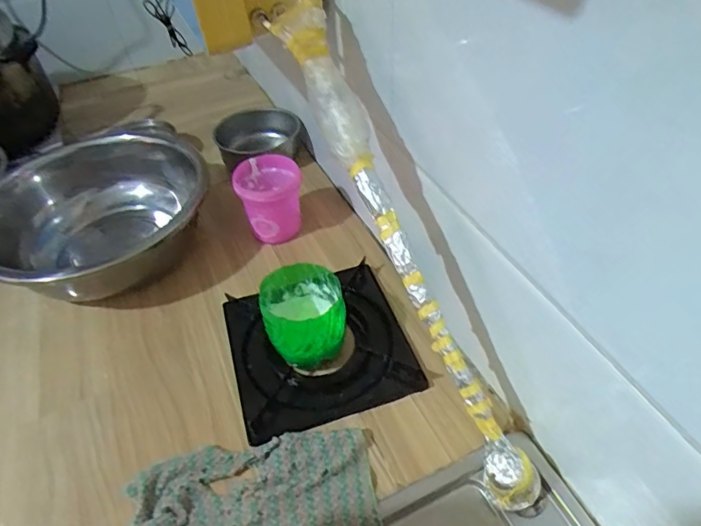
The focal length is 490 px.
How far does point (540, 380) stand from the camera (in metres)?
0.503

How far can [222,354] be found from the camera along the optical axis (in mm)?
634

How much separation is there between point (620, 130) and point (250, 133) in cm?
65.2

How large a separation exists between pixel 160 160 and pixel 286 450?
617mm

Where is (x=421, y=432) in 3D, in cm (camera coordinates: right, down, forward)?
(7.7, 18.3, 53.2)

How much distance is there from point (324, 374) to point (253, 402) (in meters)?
0.087

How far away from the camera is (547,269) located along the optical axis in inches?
19.51

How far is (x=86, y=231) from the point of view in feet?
2.587

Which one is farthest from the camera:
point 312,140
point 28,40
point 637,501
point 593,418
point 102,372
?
point 28,40

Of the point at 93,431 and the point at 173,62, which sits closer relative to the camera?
the point at 93,431

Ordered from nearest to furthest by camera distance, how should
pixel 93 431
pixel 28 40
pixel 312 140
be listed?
pixel 93 431 < pixel 312 140 < pixel 28 40

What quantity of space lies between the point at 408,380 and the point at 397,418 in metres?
0.044

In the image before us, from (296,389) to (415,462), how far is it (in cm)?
15.3

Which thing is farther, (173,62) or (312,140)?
(173,62)

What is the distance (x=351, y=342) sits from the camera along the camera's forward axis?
0.594 meters

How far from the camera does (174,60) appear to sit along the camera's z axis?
3.699 feet

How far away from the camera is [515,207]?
497 mm

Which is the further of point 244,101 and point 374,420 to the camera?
point 244,101

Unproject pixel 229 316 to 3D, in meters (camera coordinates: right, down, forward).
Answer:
(-0.159, 0.070, 0.645)

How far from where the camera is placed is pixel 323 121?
0.504 metres

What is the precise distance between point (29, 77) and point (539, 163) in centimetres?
88.1

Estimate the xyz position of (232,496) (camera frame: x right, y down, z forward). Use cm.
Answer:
(-11.7, 23.2, 48.9)

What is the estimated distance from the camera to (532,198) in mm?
490
